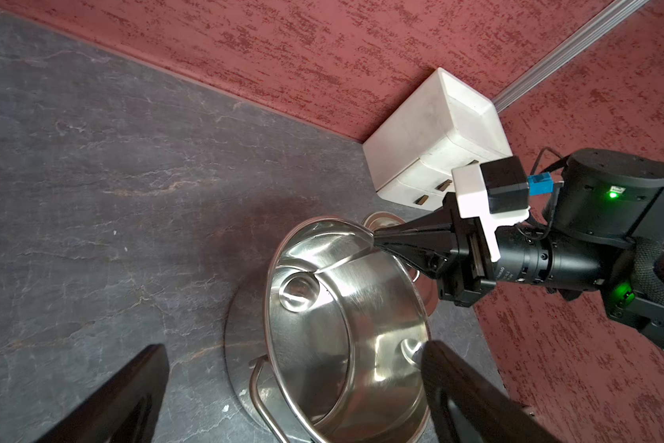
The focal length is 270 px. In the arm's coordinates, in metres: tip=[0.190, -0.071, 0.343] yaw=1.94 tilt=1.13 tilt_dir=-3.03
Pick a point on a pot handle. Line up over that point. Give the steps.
Pot handle: pixel (262, 359)
Going straight down, the gripper lands at: (166, 385)
Gap right in the picture ≈ 0.067 m
Gap up in the picture ≈ 0.018 m
Picture right, in the arm's axes = (cos(yaw), sin(yaw)) = (cos(1.94), sin(1.94)) = (-0.361, 0.933)
Picture up, in the arm's axes = (-sin(yaw), cos(yaw)) = (-0.933, -0.361)
Move = gap right × picture right + gap up × picture up = 0.067 × (-0.361, 0.933) + 0.018 × (-0.933, -0.361) = (-0.041, 0.056) m
Target = tip + move = (0.190, -0.071) + (-0.041, 0.056) = (0.149, -0.015) m
Distance to move = √((-0.041)² + 0.056²) = 0.069 m
Lined up to begin with (within 0.02 m)? 0.069 ≥ 0.02, so no
